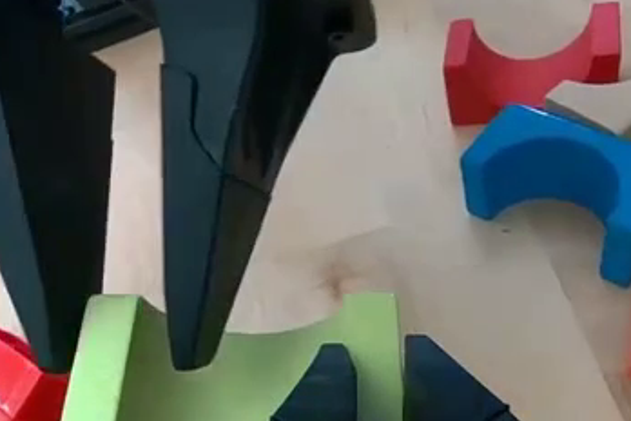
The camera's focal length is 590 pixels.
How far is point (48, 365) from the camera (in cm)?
11.0
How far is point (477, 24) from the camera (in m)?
0.269
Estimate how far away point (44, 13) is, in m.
0.118
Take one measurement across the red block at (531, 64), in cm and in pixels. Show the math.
Physical span: about 5.7 cm
Edge pixels: (445, 75), (618, 54)
Apparent span = sqrt((618 - 445)^2 + (75 - 54)^2) = 174 px
